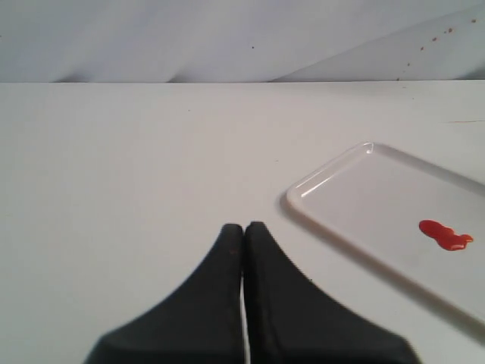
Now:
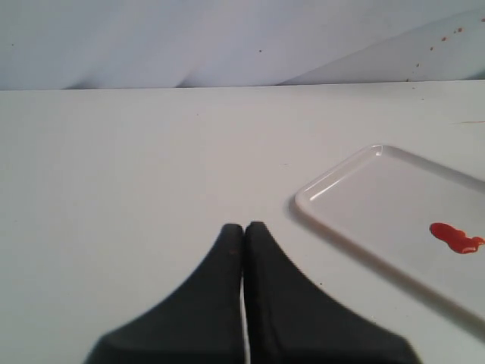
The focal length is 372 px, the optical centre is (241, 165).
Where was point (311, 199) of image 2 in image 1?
[302, 196]
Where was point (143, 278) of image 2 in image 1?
[134, 274]
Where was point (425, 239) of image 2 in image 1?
[414, 236]
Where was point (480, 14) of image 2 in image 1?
[470, 14]
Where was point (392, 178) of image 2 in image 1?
[383, 176]
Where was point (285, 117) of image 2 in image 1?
[277, 114]
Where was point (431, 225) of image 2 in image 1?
[420, 222]
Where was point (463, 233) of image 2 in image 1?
[451, 230]
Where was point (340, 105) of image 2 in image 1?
[332, 103]
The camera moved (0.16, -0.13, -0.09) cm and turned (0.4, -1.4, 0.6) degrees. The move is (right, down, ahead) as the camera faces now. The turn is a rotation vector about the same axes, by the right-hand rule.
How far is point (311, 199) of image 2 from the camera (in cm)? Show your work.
In image 1: (302, 196)
Lens distortion: small
Corrected for the turn = (302, 196) rotated by (-0.4, 1.4, -0.6) degrees = (312, 198)
Shift in x = 312 - 311 = 1 px, too small to triangulate
Depth by eye ~ 42.3 cm
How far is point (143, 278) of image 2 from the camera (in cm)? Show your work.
In image 1: (134, 274)
Lens distortion: small
Corrected for the turn = (134, 274) rotated by (-0.4, 1.4, -0.6) degrees = (145, 277)
Shift in x = 145 - 143 = 2 px, too small to triangulate
Depth by eye ~ 33.6 cm
